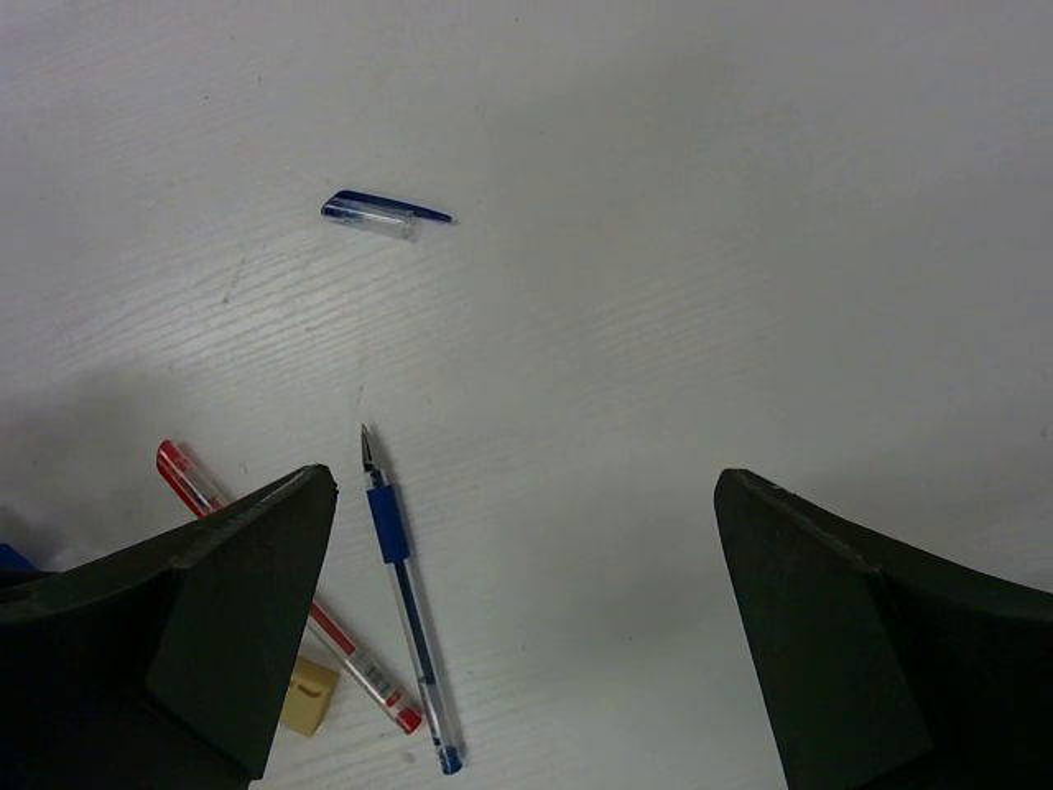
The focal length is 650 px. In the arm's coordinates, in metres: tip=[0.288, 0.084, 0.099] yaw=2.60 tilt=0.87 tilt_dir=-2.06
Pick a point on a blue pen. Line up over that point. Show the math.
Blue pen: at (382, 497)
Spot straight below the gripper: (541, 451)
Gap right in the picture ≈ -0.061 m
Gap up in the picture ≈ -0.018 m
Picture right, in the arm's axes = (cos(yaw), sin(yaw)) = (cos(2.60), sin(2.60)) = (-0.857, 0.516)
Picture up, in the arm's axes = (-sin(yaw), cos(yaw)) = (-0.516, -0.857)
Move = gap right × picture right + gap up × picture up = -0.061 × (-0.857, 0.516) + (-0.018) × (-0.516, -0.857) = (0.062, -0.016) m
Target = tip + move = (0.288, 0.084) + (0.062, -0.016) = (0.350, 0.068) m
Length of the move = √(0.062² + (-0.016)²) = 0.064 m
Already lined up (within 0.02 m)? 0.064 ≥ 0.02, so no
